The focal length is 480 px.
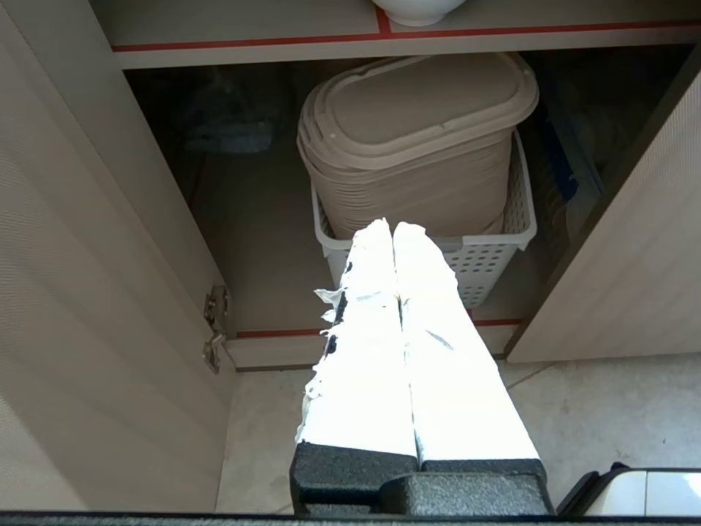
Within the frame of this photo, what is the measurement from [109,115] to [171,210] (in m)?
0.135

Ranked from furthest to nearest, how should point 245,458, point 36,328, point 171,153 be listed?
point 171,153
point 245,458
point 36,328

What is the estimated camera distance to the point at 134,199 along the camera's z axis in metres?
0.415

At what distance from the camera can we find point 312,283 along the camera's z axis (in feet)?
2.456

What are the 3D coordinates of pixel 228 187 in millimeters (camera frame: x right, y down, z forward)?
(-225, -138, 872)

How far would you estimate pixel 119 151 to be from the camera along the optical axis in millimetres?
395

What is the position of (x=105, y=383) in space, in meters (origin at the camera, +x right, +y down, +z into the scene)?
(-0.184, 0.091, 0.352)

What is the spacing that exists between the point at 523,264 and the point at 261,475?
0.500 m

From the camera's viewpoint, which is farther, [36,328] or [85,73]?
[85,73]

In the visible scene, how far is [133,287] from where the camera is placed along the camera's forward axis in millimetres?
403

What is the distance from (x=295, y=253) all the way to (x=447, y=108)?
1.259 feet

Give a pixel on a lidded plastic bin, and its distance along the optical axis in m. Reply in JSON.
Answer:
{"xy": [409, 146], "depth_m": 0.466}

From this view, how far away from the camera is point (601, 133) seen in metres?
0.619

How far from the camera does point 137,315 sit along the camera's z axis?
407mm

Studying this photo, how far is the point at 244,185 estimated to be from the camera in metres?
0.875

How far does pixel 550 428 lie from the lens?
0.701 m

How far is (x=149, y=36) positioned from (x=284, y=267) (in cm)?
42.4

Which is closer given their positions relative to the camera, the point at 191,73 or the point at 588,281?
the point at 588,281
